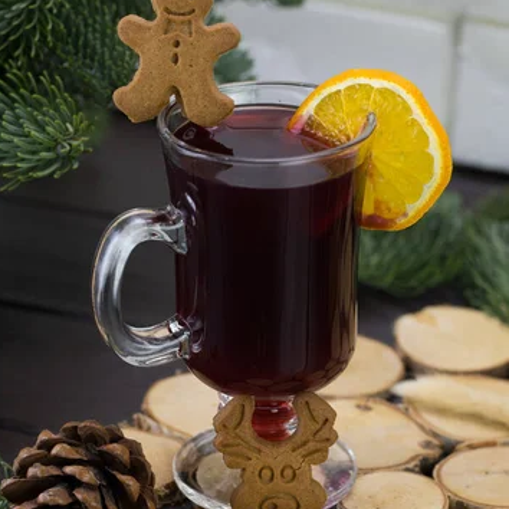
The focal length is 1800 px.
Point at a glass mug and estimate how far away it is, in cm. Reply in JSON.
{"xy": [248, 263], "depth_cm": 58.8}
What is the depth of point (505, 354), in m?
0.732
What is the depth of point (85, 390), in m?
0.725
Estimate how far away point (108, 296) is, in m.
0.613
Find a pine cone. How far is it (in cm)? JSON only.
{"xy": [76, 502], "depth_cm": 59.6}
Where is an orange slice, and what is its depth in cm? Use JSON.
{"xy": [391, 141], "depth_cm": 60.5}
